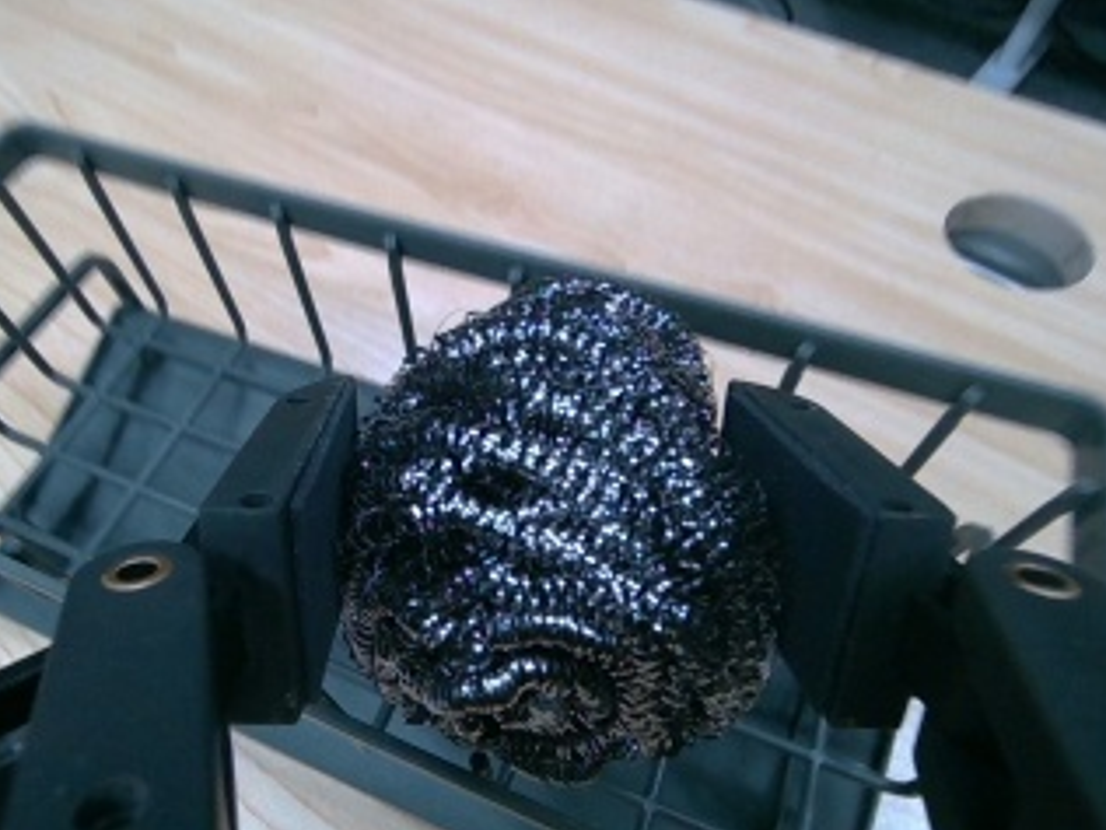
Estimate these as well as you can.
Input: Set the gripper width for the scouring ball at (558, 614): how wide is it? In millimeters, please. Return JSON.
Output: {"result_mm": 49}
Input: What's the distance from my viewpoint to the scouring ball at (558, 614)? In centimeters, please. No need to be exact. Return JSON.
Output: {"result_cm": 8}
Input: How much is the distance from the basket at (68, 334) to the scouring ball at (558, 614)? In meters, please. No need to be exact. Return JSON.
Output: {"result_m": 0.26}
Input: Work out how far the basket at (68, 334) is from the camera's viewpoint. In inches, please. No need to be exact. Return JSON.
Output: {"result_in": 11}
